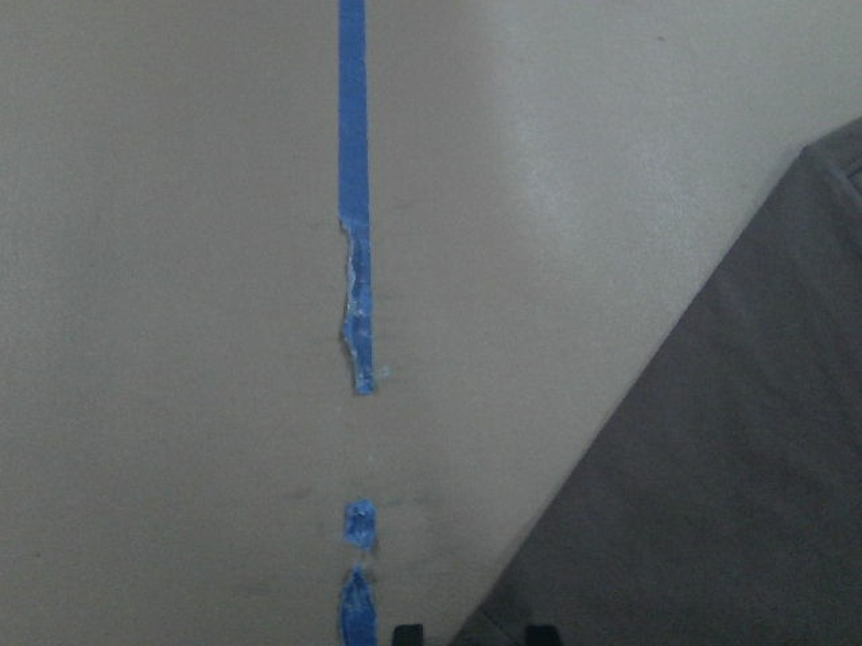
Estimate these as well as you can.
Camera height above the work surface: 6.9 inches
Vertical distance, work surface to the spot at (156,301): 0.0 inches
